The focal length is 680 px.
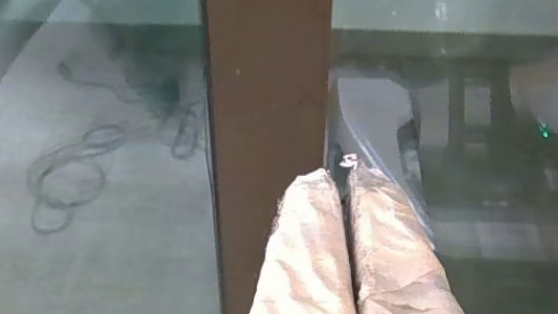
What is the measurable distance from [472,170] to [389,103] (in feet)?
0.348

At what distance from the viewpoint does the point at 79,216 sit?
0.623 metres

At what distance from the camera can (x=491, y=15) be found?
50.6 cm

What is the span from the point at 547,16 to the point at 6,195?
47.3 cm

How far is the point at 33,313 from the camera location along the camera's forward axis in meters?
0.714

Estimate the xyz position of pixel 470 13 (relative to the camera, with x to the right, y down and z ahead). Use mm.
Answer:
(139, -103, 505)

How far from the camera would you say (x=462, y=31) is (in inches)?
20.27

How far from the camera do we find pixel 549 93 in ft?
1.789

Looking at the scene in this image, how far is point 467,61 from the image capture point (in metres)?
0.530

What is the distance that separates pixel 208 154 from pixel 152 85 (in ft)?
0.224

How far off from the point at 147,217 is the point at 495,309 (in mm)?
376

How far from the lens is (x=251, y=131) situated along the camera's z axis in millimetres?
510

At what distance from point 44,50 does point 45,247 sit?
219 millimetres

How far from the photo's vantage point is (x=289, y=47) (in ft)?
1.538

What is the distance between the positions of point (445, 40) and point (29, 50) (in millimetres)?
312

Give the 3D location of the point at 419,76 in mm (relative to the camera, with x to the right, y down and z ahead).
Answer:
(110, -61, 539)

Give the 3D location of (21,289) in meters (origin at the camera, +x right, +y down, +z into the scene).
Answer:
(-0.267, 0.137, 0.690)

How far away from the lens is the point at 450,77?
539 millimetres
